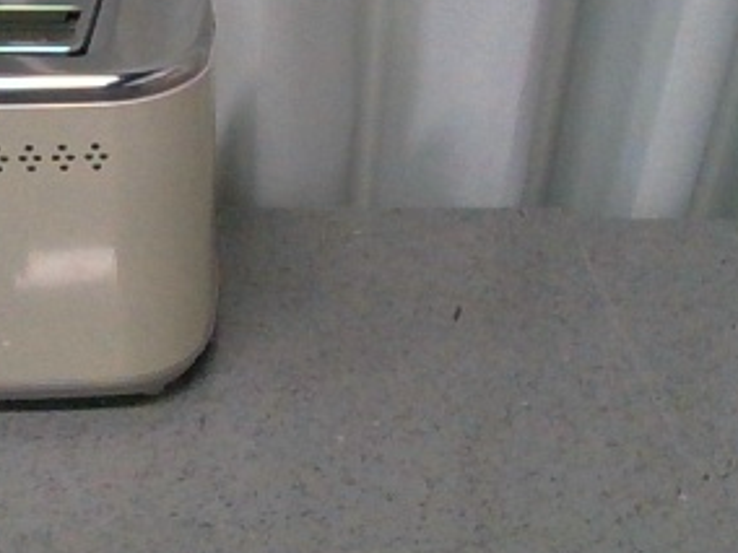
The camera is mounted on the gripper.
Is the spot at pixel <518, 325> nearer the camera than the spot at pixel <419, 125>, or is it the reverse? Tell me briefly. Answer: The spot at pixel <518, 325>, by the look of it.
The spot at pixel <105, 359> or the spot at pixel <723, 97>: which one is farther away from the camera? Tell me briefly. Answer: My answer is the spot at pixel <723, 97>.
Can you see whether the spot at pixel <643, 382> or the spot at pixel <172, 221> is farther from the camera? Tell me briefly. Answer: It's the spot at pixel <643, 382>.
